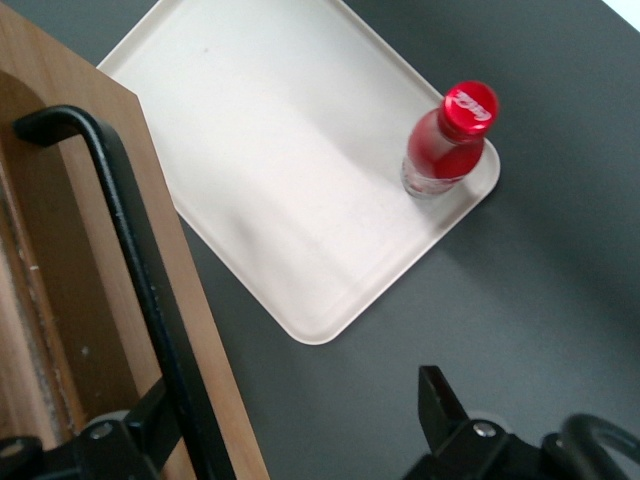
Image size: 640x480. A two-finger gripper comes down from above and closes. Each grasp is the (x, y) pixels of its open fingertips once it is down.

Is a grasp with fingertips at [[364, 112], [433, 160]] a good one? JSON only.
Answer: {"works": false, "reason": "slips"}

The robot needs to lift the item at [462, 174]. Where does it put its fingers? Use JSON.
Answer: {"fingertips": [[417, 107], [488, 158]]}

